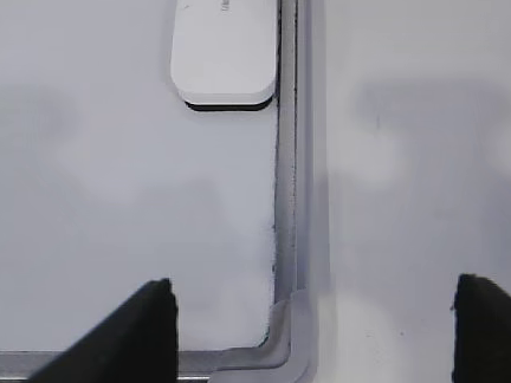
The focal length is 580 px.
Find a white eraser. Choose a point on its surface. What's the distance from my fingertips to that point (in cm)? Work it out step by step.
Where the fingertips would meet: pixel (314, 315), depth ≈ 12.1 cm
White eraser: pixel (224, 62), depth ≈ 35.0 cm
Forward = object depth - fingertip depth = 35.0 - 12.1 = 22.9 cm
Right of the fingertips ≈ -5.6 cm
Down from the fingertips ≈ -10.5 cm
Straight-line distance = √(forward² + right² + down²) = √(22.9² + (-5.6)² + (-10.5)²) = 25.8 cm
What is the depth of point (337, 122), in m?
0.361
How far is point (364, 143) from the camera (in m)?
0.354
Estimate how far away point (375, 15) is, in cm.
40.8
